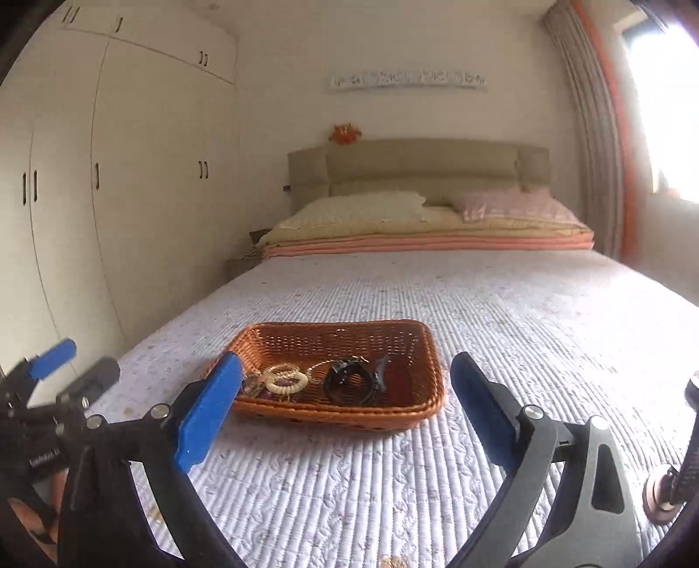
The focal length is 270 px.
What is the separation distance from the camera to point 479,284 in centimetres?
70.0

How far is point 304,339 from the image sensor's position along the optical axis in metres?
0.416

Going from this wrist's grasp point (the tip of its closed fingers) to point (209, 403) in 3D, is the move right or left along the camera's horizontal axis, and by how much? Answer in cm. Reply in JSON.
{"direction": "left", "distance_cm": 5.1}

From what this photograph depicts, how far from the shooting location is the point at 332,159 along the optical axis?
1.672 m

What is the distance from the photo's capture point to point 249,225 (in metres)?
2.092

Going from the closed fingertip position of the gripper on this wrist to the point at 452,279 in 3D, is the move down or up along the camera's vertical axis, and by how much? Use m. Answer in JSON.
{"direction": "up", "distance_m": 0.050}

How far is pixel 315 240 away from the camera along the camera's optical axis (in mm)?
1239

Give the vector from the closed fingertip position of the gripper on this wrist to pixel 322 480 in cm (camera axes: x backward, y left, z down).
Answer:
(-8.6, 2.7, 15.8)

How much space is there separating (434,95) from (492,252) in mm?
1301

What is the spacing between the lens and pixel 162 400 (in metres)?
0.321

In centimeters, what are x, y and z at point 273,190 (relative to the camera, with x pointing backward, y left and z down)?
(-196.3, 58.4, -73.1)

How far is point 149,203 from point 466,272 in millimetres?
1539

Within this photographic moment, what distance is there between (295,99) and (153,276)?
1.605 meters

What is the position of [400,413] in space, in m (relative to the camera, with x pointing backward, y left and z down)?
(-0.229, -0.049, 0.121)

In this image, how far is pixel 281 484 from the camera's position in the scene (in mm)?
210

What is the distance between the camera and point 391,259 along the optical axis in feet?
3.380

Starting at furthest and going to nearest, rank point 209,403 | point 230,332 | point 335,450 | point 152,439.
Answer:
point 230,332 > point 335,450 > point 209,403 > point 152,439

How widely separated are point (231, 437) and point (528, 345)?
483mm

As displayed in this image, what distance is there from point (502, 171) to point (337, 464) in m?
1.876

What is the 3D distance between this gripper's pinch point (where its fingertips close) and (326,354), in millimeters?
291

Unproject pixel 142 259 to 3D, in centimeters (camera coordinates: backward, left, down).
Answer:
(-110.1, 107.0, -13.1)

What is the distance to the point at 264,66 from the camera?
1.616m

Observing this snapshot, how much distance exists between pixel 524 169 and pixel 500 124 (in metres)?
0.392

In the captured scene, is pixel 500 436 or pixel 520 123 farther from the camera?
pixel 520 123

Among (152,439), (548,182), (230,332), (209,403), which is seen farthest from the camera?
(548,182)

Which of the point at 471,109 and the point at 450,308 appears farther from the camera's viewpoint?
the point at 471,109

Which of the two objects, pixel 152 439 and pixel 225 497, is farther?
pixel 225 497
